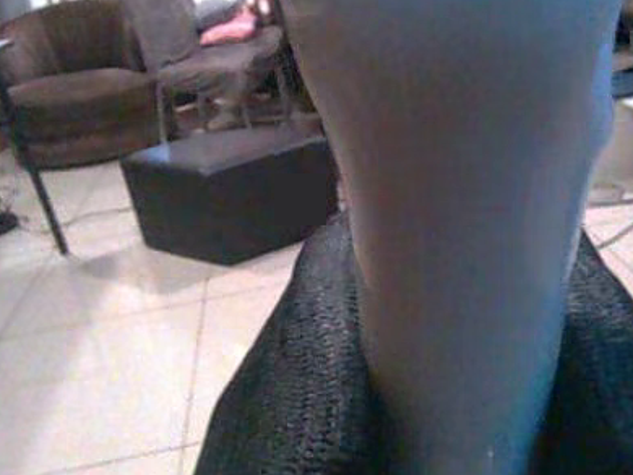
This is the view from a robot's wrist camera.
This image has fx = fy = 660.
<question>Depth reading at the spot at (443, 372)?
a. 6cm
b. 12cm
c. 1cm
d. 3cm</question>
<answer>a. 6cm</answer>
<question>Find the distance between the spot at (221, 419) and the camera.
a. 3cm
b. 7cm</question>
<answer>b. 7cm</answer>
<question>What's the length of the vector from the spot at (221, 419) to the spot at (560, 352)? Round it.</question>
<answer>3cm</answer>
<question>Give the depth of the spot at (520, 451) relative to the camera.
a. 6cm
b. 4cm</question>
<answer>a. 6cm</answer>
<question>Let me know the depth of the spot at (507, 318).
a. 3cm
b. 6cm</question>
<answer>b. 6cm</answer>
